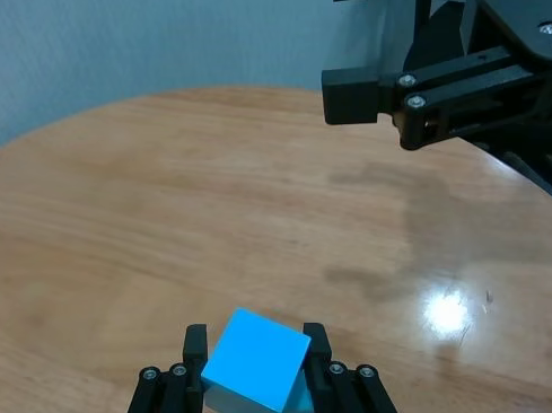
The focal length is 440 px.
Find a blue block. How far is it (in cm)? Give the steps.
Position in the image: (256, 360)
Endpoints: (206, 363), (301, 362)
Apparent size = √((301 − 206)² + (363 − 362)²) = 95 px
Actual size ≈ 3.1 cm
Depth = focal length × actual size / apparent size = 440 × 3.1 / 95 = 14.4 cm
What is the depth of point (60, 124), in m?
0.441
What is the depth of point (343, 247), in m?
0.304
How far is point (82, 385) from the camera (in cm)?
26.6
